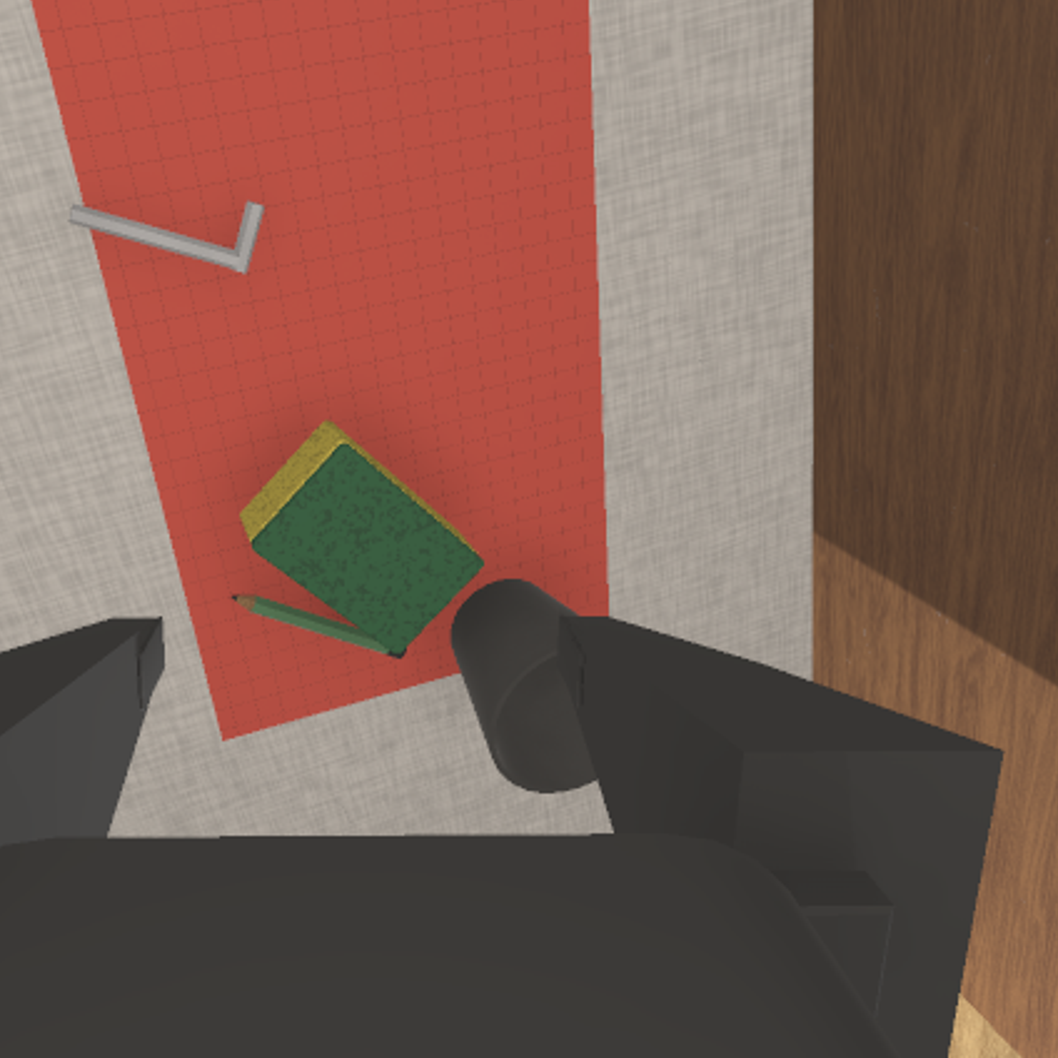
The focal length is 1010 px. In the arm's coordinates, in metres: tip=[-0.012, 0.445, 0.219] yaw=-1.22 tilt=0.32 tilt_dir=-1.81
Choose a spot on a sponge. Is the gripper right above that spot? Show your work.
Sponge: at (360, 540)
Where the gripper would land: (171, 274)
Error right in the picture ≈ 0.074 m
Error up in the picture ≈ -0.118 m
Picture right, in the arm's axes = (cos(yaw), sin(yaw)) = (cos(-1.22), sin(-1.22)) = (0.344, -0.939)
Picture up, in the arm's axes = (-sin(yaw), cos(yaw)) = (0.939, 0.344)
Move = error right · picture right + error up · picture up = 0.074 · (0.344, -0.939) + (-0.118) · (0.939, 0.344) = (-0.085, -0.110) m
New position = tip + move = (-0.012, 0.445) + (-0.085, -0.110) = (-0.097, 0.335) m
Length of the move = √((-0.085)² + (-0.110)²) = 0.139 m
Lined up (within 0.02 m)? 0.139 ≥ 0.02, so no
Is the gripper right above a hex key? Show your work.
Hex key: at (178, 240)
Where the gripper would land: (171, 274)
Error right in the picture ≈ 0.003 m
Error up in the picture ≈ 0.015 m
Picture right, in the arm's axes = (cos(yaw), sin(yaw)) = (cos(-1.22), sin(-1.22)) = (0.344, -0.939)
Picture up, in the arm's axes = (-sin(yaw), cos(yaw)) = (0.939, 0.344)
Move = error right · picture right + error up · picture up = 0.003 · (0.344, -0.939) + 0.015 · (0.939, 0.344) = (0.015, 0.002) m
New position = tip + move = (-0.012, 0.445) + (0.015, 0.002) = (0.003, 0.447) m
Length of the move = √(0.015² + 0.002²) = 0.015 m
Lined up (within 0.02 m)? 0.015 < 0.02, so yes
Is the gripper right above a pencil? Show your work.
Pencil: at (313, 622)
Where the gripper would land: (171, 274)
Error right in the picture ≈ 0.058 m
Error up in the picture ≈ -0.177 m
Picture right, in the arm's axes = (cos(yaw), sin(yaw)) = (cos(-1.22), sin(-1.22)) = (0.344, -0.939)
Picture up, in the arm's axes = (-sin(yaw), cos(yaw)) = (0.939, 0.344)
Move = error right · picture right + error up · picture up = 0.058 · (0.344, -0.939) + (-0.177) · (0.939, 0.344) = (-0.146, -0.115) m
New position = tip + move = (-0.012, 0.445) + (-0.146, -0.115) = (-0.158, 0.330) m
Length of the move = √((-0.146)² + (-0.115)²) = 0.186 m
Lined up (within 0.02 m)? 0.186 ≥ 0.02, so no
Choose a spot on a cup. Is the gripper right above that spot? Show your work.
Cup: at (540, 707)
Where the gripper would land: (171, 274)
Error right in the picture ≈ 0.176 m
Error up in the picture ≈ -0.232 m
Picture right, in the arm's axes = (cos(yaw), sin(yaw)) = (cos(-1.22), sin(-1.22)) = (0.344, -0.939)
Picture up, in the arm's axes = (-sin(yaw), cos(yaw)) = (0.939, 0.344)
Move = error right · picture right + error up · picture up = 0.176 · (0.344, -0.939) + (-0.232) · (0.939, 0.344) = (-0.157, -0.245) m
New position = tip + move = (-0.012, 0.445) + (-0.157, -0.245) = (-0.169, 0.200) m
Length of the move = √((-0.157)² + (-0.245)²) = 0.291 m
Lined up (within 0.02 m)? 0.291 ≥ 0.02, so no
